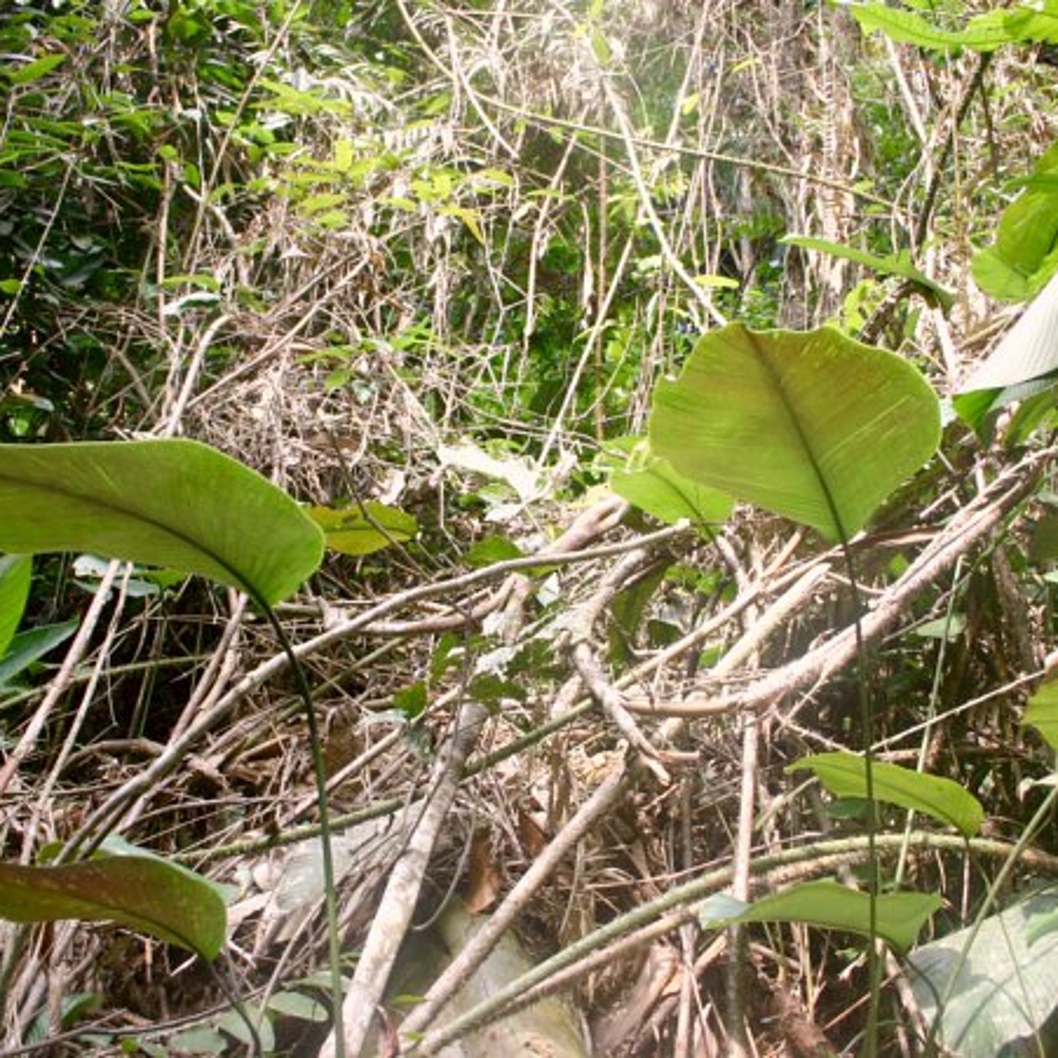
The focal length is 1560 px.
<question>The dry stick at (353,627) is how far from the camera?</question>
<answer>~2.16m</answer>
